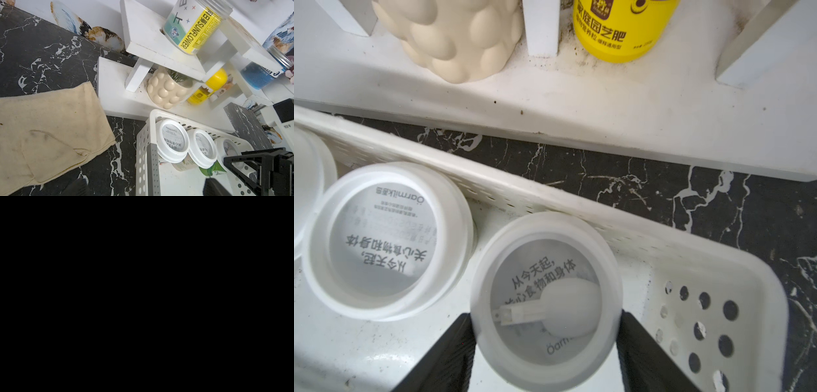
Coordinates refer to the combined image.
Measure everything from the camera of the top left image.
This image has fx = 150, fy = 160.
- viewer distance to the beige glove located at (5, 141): 19.3 centimeters.
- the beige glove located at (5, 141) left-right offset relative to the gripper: Left: 18.0 centimeters.
